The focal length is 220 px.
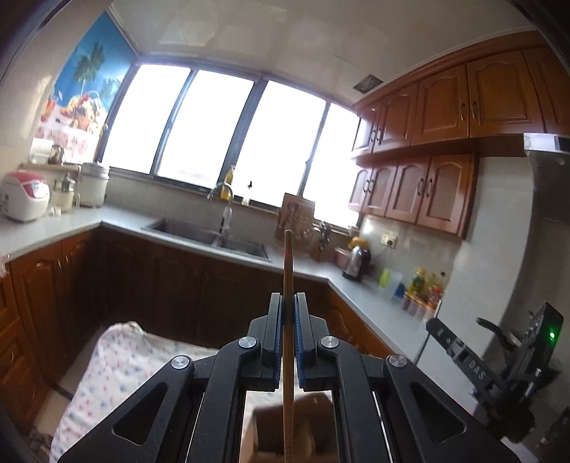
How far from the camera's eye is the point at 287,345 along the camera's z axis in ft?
0.347

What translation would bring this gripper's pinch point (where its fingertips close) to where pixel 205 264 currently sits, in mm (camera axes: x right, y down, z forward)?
(-424, 69, 936)

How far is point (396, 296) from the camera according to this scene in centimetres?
116.1

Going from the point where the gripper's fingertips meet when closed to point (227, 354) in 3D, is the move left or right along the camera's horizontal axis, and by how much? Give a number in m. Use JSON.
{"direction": "left", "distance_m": 0.022}

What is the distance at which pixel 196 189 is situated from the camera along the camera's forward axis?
1551 millimetres

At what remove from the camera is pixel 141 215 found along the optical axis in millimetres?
1300

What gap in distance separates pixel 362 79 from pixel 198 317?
208.8cm

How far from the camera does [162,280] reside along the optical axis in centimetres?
102.6

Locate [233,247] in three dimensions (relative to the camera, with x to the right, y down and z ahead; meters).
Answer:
(-0.349, 0.023, 1.370)

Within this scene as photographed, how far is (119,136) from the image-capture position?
4.476ft

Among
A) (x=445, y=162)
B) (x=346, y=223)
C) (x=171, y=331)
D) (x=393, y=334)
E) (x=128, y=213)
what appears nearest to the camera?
(x=393, y=334)

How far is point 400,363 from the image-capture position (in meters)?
0.062

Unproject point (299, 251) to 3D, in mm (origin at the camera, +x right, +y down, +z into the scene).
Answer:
(80, 55, 1592)

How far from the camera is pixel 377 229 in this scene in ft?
5.374

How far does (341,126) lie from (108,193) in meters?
2.179

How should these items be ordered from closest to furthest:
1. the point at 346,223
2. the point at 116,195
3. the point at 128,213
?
1. the point at 128,213
2. the point at 116,195
3. the point at 346,223

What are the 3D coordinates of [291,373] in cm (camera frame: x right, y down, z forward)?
(0.1, 6.7, 10.0)

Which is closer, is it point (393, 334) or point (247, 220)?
point (393, 334)

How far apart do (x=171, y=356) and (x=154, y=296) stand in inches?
33.45

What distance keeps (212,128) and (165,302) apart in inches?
55.27

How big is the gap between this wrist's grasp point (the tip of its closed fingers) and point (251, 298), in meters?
1.092

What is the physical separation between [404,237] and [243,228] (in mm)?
1169

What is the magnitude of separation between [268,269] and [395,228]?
3.114 feet

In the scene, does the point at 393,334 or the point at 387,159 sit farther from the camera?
the point at 387,159

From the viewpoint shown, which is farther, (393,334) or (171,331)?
(171,331)

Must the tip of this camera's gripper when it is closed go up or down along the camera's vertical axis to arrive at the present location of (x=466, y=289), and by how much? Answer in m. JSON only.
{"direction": "down", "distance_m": 0.168}

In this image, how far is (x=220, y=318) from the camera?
45.51 inches
